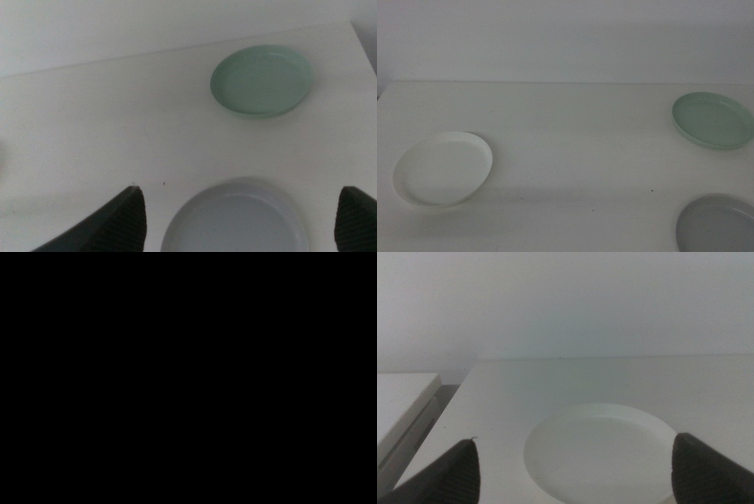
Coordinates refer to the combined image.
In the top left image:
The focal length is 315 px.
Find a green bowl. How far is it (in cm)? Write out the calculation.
Location: (261, 79)
Endpoints: (211, 81), (312, 81)
Apparent span = 312 − 211 = 101 px
Real span ≈ 18.5 cm
Depth = focal length × real span ÷ apparent span = 315 × 18.5 ÷ 101 = 57.7 cm
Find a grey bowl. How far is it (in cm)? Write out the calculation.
Location: (234, 219)
Endpoints: (175, 215), (298, 215)
Apparent span = 298 − 175 = 123 px
Real span ≈ 16.1 cm
Depth = focal length × real span ÷ apparent span = 315 × 16.1 ÷ 123 = 41.2 cm
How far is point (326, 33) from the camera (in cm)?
65.1
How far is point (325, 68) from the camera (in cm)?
58.4
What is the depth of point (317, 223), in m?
0.40
